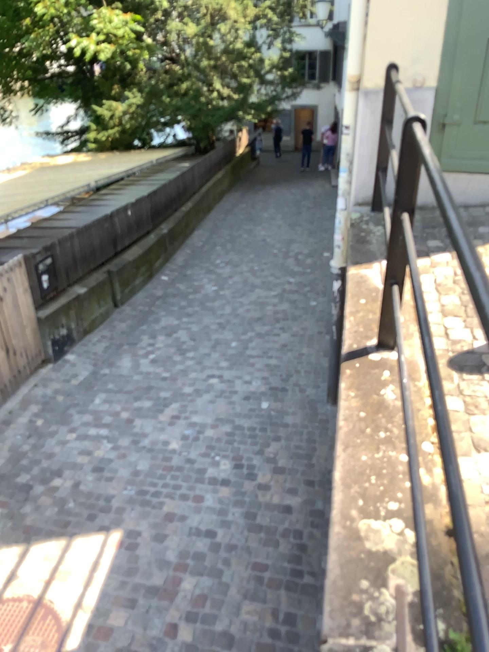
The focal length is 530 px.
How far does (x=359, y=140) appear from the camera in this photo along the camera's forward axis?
378 centimetres

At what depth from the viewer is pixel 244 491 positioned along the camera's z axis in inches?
155

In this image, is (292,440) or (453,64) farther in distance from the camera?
(292,440)

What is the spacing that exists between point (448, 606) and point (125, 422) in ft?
12.5

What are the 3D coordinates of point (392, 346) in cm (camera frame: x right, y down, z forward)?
(64, 10, 234)

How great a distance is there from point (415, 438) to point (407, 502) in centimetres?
28

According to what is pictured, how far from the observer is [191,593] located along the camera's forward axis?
3.12 m

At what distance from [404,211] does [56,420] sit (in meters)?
4.00

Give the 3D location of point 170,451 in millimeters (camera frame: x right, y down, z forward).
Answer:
(-618, 1047, 4406)

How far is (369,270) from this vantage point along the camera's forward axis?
2990mm

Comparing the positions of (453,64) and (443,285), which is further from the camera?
(453,64)

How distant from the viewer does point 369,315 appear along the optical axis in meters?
2.54

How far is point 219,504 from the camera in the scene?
381 centimetres

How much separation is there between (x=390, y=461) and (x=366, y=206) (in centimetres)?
253

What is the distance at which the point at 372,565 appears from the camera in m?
1.43

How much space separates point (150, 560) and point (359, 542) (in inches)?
88.6

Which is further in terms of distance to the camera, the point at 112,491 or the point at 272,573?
the point at 112,491

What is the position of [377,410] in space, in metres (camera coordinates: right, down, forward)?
(0.48, 0.32, 1.97)

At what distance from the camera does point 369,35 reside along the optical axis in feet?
11.3

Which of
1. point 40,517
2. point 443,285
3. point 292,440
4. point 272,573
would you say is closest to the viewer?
point 443,285

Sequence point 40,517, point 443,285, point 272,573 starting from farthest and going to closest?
point 40,517
point 272,573
point 443,285

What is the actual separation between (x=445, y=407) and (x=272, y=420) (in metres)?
2.98

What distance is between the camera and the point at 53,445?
179 inches
